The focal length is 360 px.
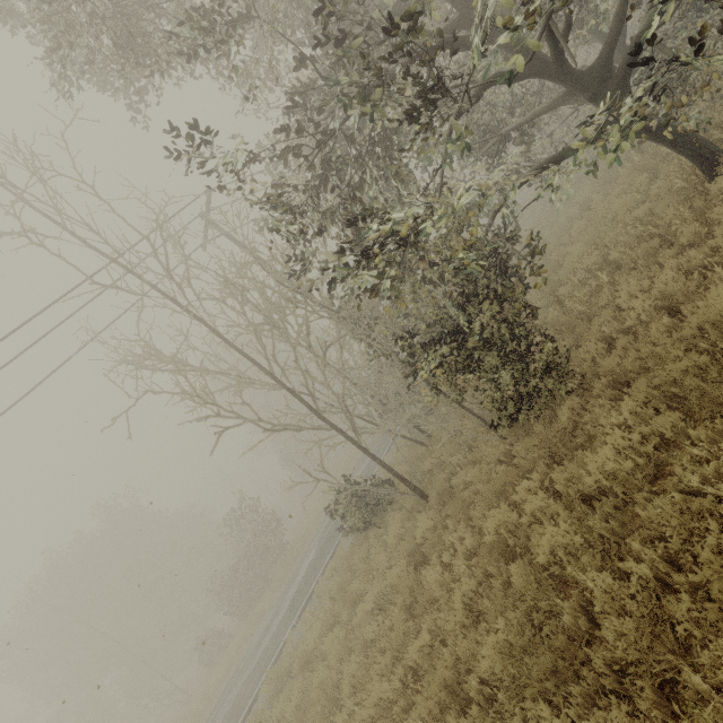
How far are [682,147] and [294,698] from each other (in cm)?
1468

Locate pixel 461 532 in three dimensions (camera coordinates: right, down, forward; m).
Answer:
(1.96, 3.36, 7.09)

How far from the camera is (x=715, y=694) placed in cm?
268

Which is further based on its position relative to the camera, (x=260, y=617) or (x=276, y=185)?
(x=260, y=617)

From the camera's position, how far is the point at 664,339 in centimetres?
503

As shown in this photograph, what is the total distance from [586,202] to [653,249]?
706 cm

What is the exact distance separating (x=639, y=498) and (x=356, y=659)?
20.3ft

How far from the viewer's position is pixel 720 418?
4.09m

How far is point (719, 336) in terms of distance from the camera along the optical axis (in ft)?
15.4

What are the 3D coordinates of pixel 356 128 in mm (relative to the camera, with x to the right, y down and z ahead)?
(-88, -4058, 6289)

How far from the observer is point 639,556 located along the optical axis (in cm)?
384

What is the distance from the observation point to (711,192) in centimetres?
627

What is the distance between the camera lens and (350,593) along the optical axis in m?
9.87

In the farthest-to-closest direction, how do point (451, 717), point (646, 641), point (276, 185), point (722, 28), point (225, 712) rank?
1. point (225, 712)
2. point (276, 185)
3. point (451, 717)
4. point (722, 28)
5. point (646, 641)

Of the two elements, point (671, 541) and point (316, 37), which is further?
point (316, 37)

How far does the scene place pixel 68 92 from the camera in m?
7.48

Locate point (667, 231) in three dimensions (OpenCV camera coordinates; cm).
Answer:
(603, -258, 714)

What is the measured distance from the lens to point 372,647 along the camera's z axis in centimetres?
754

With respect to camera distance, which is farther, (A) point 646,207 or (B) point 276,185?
(A) point 646,207

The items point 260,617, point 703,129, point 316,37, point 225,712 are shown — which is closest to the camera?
point 316,37

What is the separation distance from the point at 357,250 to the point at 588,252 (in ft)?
21.8
